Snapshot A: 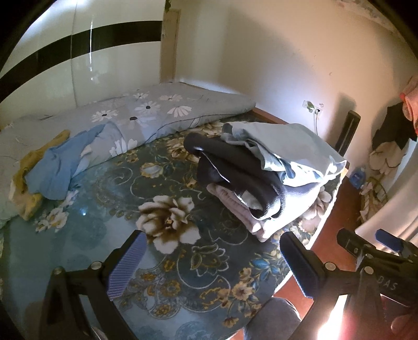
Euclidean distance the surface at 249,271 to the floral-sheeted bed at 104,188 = 490 mm
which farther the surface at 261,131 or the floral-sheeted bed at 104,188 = the floral-sheeted bed at 104,188
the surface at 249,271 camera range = 309 mm
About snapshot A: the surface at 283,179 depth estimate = 229 mm
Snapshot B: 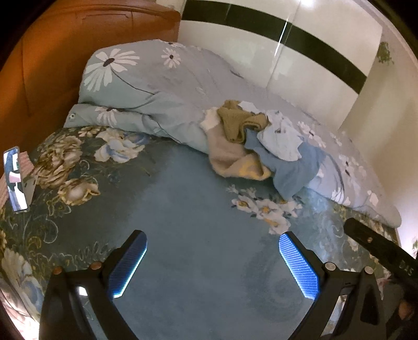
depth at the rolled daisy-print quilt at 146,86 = 461 mm
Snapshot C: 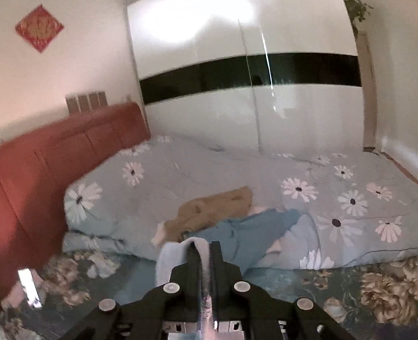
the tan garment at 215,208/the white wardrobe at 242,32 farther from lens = the white wardrobe
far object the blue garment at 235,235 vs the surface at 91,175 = the surface at 91,175
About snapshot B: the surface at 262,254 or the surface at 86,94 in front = the surface at 262,254
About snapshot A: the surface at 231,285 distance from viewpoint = 285 mm
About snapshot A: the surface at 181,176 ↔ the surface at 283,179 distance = 346 mm
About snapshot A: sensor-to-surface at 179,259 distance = 319 mm
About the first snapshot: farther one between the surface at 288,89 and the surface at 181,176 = the surface at 288,89
